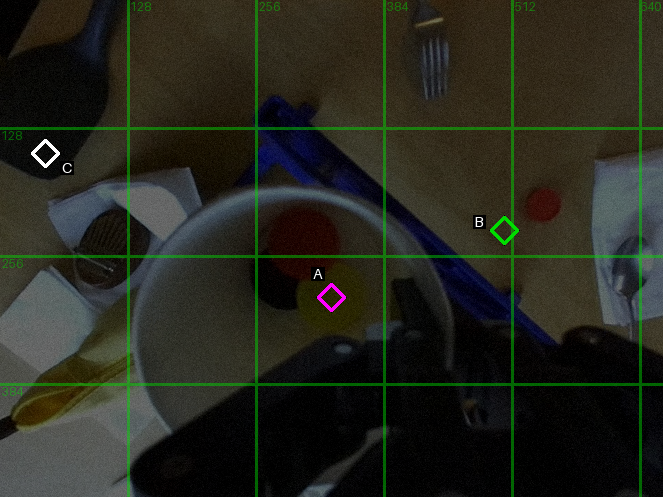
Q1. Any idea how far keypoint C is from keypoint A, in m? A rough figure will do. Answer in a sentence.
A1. That's roughly 0.31 meters.

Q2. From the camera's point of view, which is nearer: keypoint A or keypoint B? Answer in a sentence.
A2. Keypoint A is the nearer one.

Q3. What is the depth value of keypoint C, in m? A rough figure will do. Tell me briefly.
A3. About 0.41 meters from the camera.

